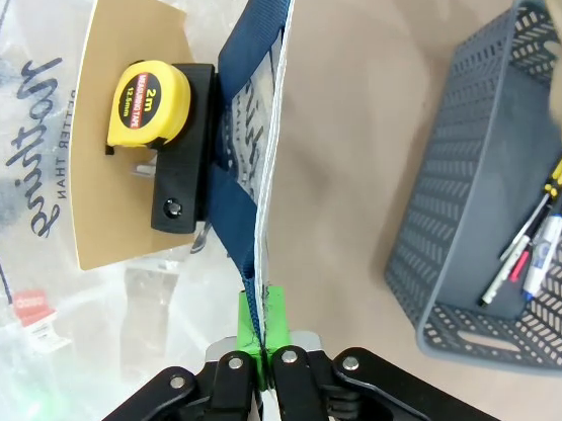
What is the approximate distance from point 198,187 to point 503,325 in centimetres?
37.8

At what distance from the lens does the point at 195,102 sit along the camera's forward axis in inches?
8.68

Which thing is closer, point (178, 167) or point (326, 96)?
point (178, 167)

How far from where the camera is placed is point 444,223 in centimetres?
26.0

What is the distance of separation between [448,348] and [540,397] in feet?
1.218

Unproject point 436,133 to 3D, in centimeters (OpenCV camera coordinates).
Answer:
(15.3, -7.8, 33.3)

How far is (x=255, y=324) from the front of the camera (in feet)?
0.397

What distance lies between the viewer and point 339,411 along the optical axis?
9.7cm

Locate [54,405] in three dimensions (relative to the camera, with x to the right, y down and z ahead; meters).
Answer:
(-0.319, 0.266, 0.387)

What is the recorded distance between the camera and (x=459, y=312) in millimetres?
364

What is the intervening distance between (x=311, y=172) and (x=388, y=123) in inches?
3.69

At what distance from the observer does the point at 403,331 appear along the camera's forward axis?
0.388 meters

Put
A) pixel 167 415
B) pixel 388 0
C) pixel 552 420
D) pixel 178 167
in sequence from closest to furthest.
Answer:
pixel 167 415 < pixel 178 167 < pixel 388 0 < pixel 552 420

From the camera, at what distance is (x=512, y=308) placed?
383 millimetres

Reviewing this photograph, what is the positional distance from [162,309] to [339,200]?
22.2 centimetres

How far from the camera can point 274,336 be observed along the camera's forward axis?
0.115m

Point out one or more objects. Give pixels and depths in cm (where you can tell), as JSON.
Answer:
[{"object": "tan card", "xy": [113, 211], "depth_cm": 23.6}, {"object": "navy strap", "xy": [257, 40]}]

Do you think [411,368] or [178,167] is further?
[411,368]
